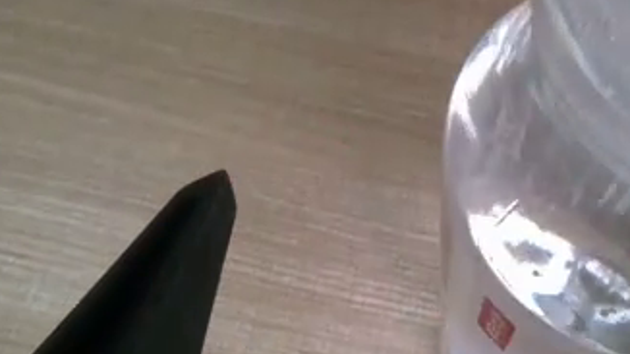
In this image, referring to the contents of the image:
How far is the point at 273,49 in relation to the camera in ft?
0.995

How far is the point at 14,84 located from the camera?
11.98 inches

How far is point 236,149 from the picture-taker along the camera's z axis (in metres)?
0.284

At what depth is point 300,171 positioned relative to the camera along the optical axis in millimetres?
277

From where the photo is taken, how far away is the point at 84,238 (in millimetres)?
272

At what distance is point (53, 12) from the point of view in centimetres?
31.8

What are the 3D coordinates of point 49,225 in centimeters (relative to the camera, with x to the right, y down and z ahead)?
(-10.4, 2.0, 27.5)

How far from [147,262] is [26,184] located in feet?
0.664

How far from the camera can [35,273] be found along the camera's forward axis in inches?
10.50

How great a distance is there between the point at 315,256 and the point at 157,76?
0.363ft

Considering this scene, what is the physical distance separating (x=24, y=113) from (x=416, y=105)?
0.169 metres

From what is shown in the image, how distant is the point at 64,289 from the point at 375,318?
121 millimetres

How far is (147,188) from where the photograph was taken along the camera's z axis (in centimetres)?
27.9

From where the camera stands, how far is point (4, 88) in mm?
304

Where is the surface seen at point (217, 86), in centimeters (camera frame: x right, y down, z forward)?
(-4.1, -4.0, 29.8)

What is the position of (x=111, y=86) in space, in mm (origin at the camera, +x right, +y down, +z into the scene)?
(-87, -39, 301)

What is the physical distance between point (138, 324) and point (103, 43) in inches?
9.51

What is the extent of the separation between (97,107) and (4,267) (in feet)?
0.250
